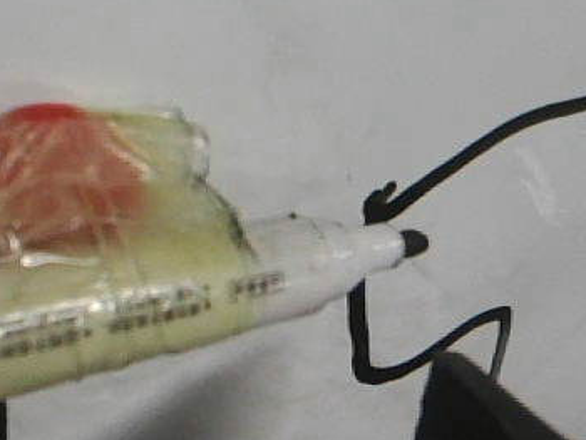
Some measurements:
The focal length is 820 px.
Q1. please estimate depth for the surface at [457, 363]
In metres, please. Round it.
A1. 0.12 m.

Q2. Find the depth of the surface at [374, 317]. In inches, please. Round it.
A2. 7 in.

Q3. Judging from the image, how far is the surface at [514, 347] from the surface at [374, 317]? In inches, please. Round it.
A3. 2 in.

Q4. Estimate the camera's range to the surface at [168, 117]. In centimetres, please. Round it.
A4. 12 cm.

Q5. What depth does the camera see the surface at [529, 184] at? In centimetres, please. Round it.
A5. 18 cm.

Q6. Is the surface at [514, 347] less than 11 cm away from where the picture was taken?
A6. No.

